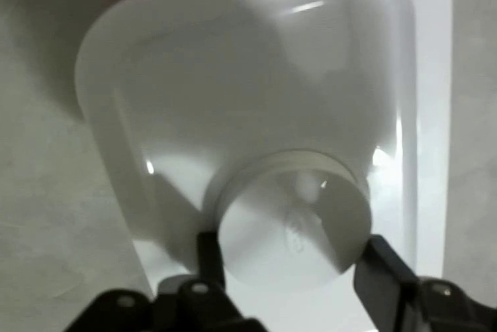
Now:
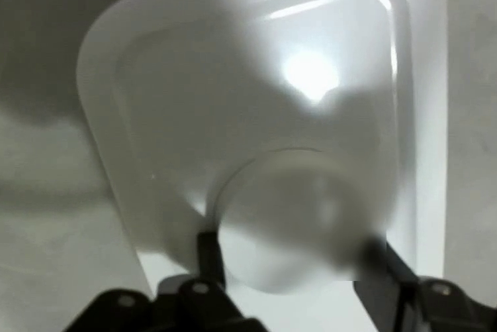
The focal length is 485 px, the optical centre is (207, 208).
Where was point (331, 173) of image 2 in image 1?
moved
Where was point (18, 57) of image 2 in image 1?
out of view
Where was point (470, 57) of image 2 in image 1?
out of view
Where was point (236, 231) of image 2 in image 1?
moved
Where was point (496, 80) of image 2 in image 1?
out of view
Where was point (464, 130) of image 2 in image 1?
out of view
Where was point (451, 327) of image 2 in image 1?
on the gripper
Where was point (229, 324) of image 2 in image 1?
on the gripper
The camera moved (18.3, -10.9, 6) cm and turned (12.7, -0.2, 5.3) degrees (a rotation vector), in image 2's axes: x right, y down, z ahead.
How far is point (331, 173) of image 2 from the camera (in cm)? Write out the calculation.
Match in image 1: it moved, so can't triangulate
Depth by eye ≈ 14.2 cm
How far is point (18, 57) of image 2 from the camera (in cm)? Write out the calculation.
Match in image 1: out of view, so can't triangulate
Depth by eye ≈ 21.0 cm
